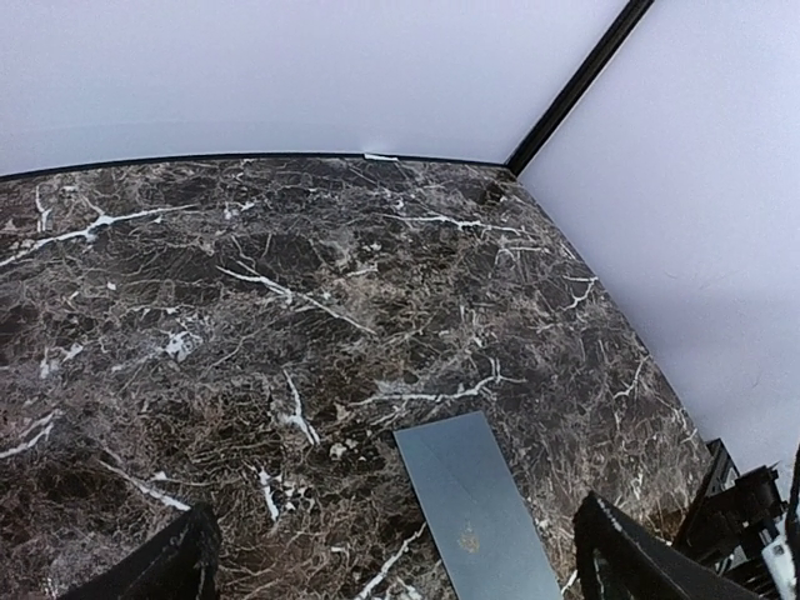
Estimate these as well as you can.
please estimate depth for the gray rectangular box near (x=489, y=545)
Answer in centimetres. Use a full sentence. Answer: The gray rectangular box near (x=489, y=545) lies at roughly 33.2 cm from the camera.
